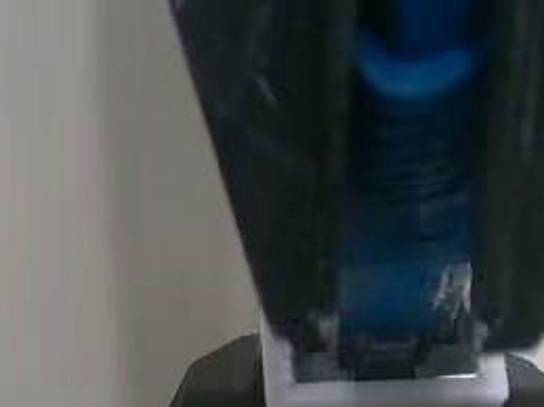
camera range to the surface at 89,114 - 5.0 inches
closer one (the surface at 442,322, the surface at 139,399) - the surface at 442,322
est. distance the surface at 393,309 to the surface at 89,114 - 3.0 inches
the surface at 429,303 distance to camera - 2.5 inches
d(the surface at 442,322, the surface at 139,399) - 2.0 inches
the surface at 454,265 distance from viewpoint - 2.5 inches
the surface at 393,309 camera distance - 2.6 inches
